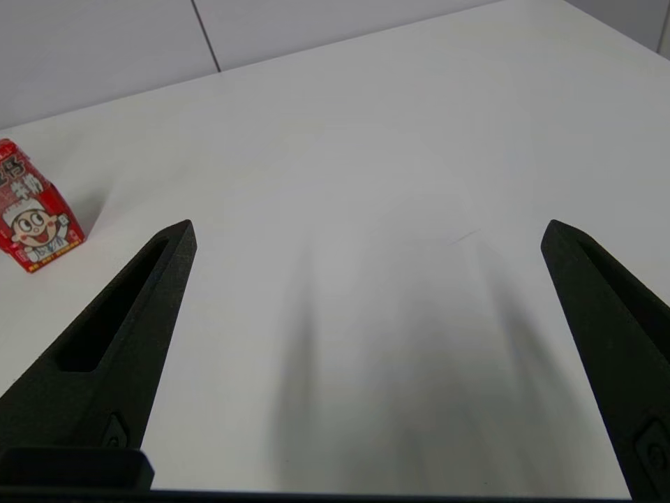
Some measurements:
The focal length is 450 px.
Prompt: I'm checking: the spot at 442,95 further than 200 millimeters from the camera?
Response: Yes

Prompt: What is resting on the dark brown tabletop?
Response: The tabletop is white, not dark brown; a small carton rests on it.

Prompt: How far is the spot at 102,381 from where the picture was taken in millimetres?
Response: 76

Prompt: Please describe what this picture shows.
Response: The picture shows two black gripper fingers above a mostly bare, pale surface, with a small red carton bearing a cartoon face at the left edge.

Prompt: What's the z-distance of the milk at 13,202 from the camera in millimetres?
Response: 286

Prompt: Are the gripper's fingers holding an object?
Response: No, there is nothing between them.

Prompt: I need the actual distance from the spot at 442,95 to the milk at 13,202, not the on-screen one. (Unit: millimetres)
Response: 338

